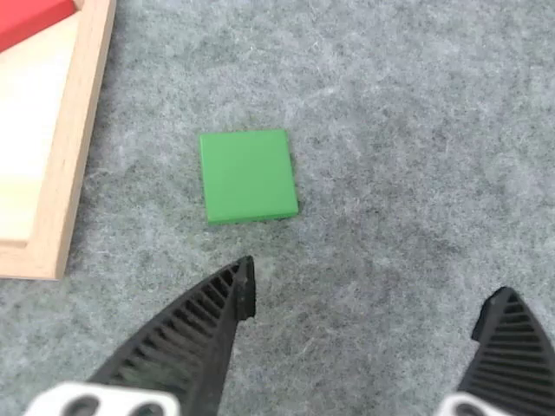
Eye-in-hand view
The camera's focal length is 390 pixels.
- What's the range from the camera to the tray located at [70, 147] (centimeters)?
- 14.5 cm
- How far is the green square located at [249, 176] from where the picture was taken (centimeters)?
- 15.6 cm
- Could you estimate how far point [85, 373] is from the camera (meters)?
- 0.136 m
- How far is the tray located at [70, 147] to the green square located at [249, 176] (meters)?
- 0.066 m
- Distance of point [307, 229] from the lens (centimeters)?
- 16.3 cm
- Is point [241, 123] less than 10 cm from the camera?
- no
